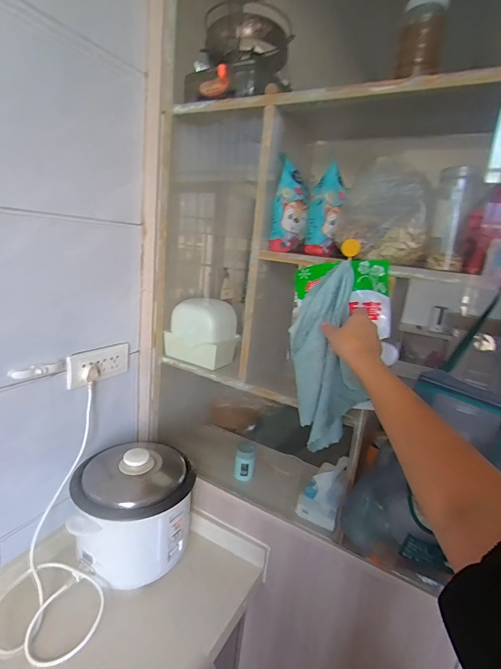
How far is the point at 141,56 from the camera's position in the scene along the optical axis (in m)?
0.729

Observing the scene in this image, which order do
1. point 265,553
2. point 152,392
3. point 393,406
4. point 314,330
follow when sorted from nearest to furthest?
point 393,406 < point 314,330 < point 265,553 < point 152,392

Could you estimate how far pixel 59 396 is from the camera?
0.727 meters

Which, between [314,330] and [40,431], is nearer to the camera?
[314,330]

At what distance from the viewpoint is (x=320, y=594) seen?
779 millimetres

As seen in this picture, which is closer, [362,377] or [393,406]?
[393,406]

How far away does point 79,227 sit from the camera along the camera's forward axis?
69.4 cm

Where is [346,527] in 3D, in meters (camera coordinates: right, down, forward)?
(0.166, 0.332, 0.617)

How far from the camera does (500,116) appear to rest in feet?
6.055

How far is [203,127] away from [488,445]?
104.8 cm

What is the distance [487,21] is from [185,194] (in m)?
0.889

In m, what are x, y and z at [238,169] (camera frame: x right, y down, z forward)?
(-0.036, -0.489, 1.066)

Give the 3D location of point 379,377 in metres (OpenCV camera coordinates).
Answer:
(0.156, 0.052, 0.436)

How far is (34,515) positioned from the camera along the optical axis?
0.742 m

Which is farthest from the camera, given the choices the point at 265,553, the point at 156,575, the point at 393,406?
the point at 265,553

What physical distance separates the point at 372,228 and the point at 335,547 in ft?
2.002

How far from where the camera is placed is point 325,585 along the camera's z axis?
0.761 meters

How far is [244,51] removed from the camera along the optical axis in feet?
2.259

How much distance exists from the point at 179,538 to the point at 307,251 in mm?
638

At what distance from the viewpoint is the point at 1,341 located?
0.615 meters

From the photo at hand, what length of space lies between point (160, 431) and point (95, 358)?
0.888 feet

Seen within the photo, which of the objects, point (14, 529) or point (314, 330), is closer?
point (314, 330)

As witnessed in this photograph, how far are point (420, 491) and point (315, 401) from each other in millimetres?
274
